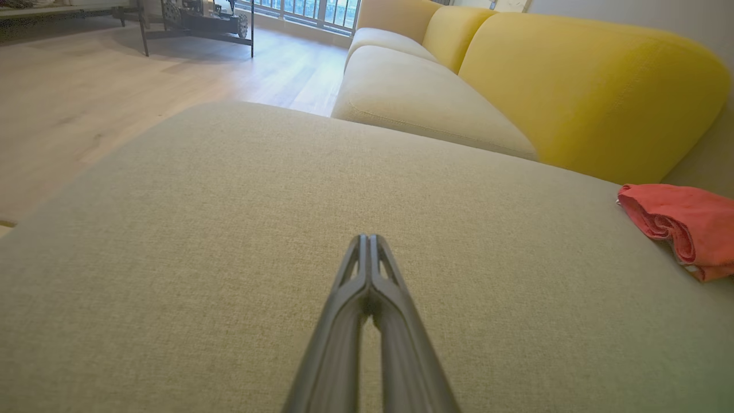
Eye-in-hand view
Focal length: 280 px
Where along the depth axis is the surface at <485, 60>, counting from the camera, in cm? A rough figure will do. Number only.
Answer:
125
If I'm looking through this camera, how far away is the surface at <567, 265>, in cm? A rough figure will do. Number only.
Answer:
28
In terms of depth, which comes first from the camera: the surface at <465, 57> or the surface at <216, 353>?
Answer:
surface at <216, 353>
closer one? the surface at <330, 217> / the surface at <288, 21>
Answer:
surface at <330, 217>
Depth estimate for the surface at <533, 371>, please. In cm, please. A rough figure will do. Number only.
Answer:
20
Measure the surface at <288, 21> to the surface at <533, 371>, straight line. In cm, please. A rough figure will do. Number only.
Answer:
417
